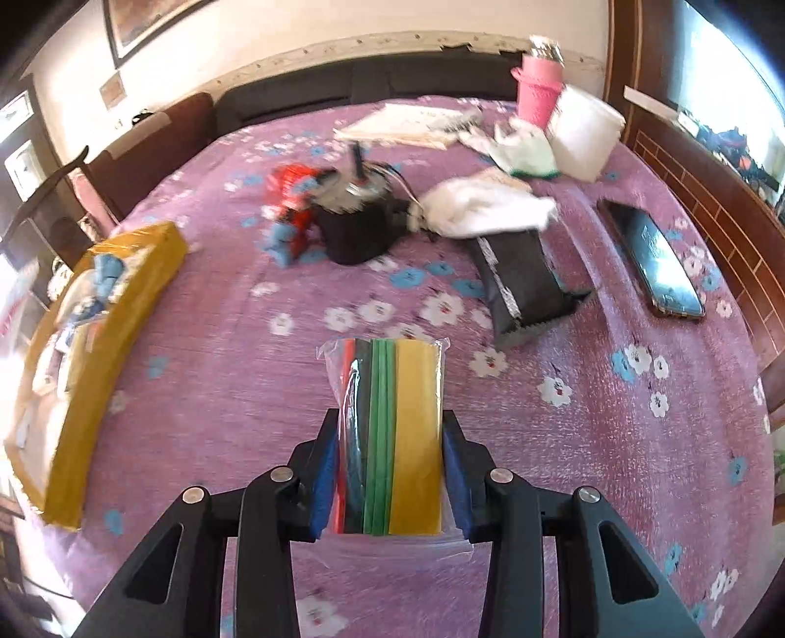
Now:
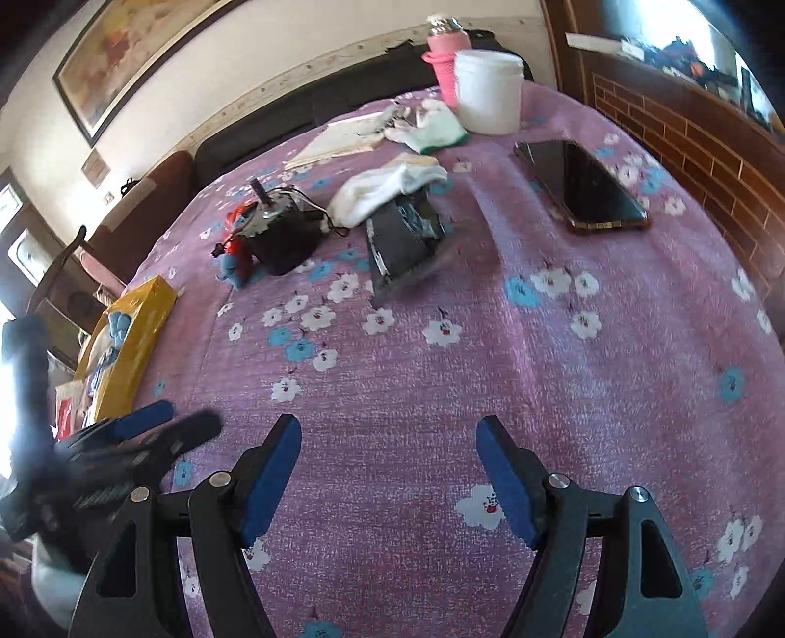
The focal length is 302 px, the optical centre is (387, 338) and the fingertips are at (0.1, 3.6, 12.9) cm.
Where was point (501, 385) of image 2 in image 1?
[601, 453]
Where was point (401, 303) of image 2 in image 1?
[515, 348]
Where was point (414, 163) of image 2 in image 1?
[510, 185]
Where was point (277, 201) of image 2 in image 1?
[369, 178]
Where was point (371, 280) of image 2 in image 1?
[484, 313]
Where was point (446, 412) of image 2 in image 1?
[558, 475]
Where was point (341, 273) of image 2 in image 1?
[438, 289]
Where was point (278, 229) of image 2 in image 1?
[369, 212]
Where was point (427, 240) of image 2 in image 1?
[573, 296]
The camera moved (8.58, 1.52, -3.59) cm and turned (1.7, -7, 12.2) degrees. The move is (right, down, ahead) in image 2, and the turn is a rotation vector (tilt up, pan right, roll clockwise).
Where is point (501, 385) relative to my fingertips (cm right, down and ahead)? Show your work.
Same point in image 1: (601, 453)
Lens distortion: too large to triangulate
Depth by eye: about 14.5 cm
Right of the camera: about 5.8 cm
Down from the camera: about 2.4 cm
From the fingertips = (right, down, depth) - fingertips = (5.8, 2.4, 14.5) - (0.1, 3.6, 12.9) = (5.7, -1.2, 1.6) cm
Between the fingers? no
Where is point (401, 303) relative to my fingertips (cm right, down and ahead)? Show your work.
Same point in image 1: (515, 348)
Lens distortion: small
Corrected for the turn = (515, 348) rotated by (-1.7, 7, -12.2) degrees = (561, 325)
Disparity in x = 561 - 401 = 160 px
Pixels from centre = 561 - 387 = 174 px
Depth = (focal length * move right - pixels from centre * move ahead) / disparity = (302 * 8.58 - 174 * (-3.59)) / 160 = (2591.16 - (-624.66)) / 160 = 3215.82 / 160 = 20.1 cm
Right of the camera = (x - centre x) * depth / focal length = (401 - 387) * 20.1 / 302 = 0.9 cm
Down from the camera = (y - centre y) * depth / focal length = (303 - 338) * 20.1 / 302 = -2.3 cm
From the fingertips = (right, down, depth) - fingertips = (0.9, -2.3, 20.1) - (0.1, 3.6, 12.9) = (0.8, -5.9, 7.2) cm
Between the fingers? no
